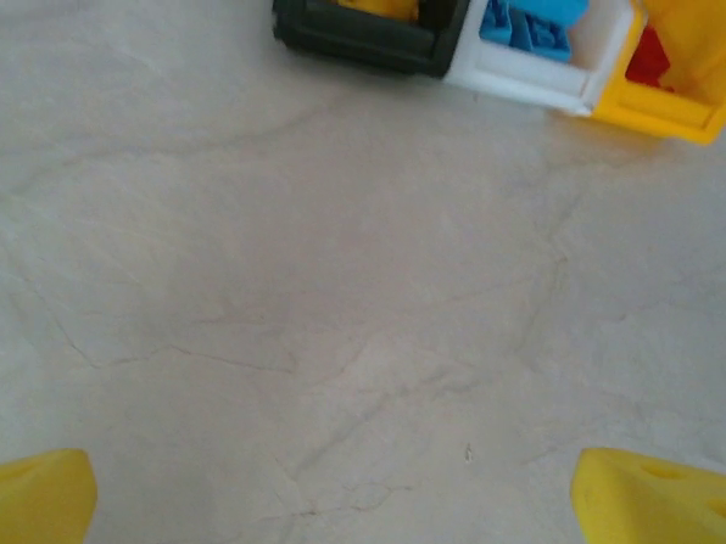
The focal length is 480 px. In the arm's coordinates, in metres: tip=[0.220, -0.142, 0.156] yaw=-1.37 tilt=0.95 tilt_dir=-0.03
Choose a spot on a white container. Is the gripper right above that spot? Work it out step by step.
White container: pixel (489, 67)
Spot straight below the gripper: (236, 504)
Gap right in the image ≈ 0.143 m
Gap up in the image ≈ 0.273 m
Image right, in the arm's axes = (cos(yaw), sin(yaw)) = (cos(-1.37), sin(-1.37)) = (0.199, -0.980)
Image up, in the arm's axes = (-sin(yaw), cos(yaw)) = (0.980, 0.199)
Move = gap right × image right + gap up × image up = 0.143 × (0.199, -0.980) + 0.273 × (0.980, 0.199) = (0.296, -0.086) m
New position = tip + move = (0.220, -0.142) + (0.296, -0.086) = (0.516, -0.228) m
Distance to move = √(0.296² + (-0.086)²) = 0.308 m
Lined up (within 0.02 m)? 0.308 ≥ 0.02, so no
